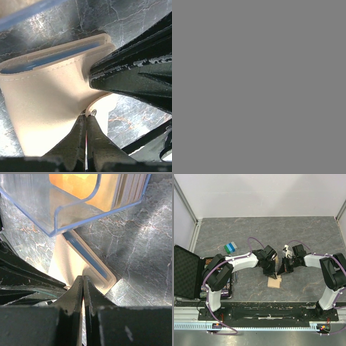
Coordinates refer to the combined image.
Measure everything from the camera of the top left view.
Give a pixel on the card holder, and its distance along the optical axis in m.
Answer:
(41, 98), 0.125 m

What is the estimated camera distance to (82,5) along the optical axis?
0.394 feet

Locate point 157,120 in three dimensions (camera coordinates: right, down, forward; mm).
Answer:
(99, 48, 281)

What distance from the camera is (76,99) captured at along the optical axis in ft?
0.454

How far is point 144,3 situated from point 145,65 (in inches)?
2.39

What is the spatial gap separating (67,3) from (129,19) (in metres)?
0.049

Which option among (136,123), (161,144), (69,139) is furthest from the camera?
(161,144)

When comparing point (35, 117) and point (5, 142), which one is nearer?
point (35, 117)

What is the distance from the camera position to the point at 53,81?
4.79 inches

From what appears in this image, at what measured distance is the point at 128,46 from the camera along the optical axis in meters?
0.112

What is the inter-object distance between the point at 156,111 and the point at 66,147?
199 mm

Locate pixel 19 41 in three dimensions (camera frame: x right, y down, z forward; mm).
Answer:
(-36, -24, 115)

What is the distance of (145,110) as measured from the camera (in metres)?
0.242

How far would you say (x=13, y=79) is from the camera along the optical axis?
109 millimetres

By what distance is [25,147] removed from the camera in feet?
0.498

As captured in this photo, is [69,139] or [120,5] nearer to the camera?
[69,139]

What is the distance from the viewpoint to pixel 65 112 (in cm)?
14.1
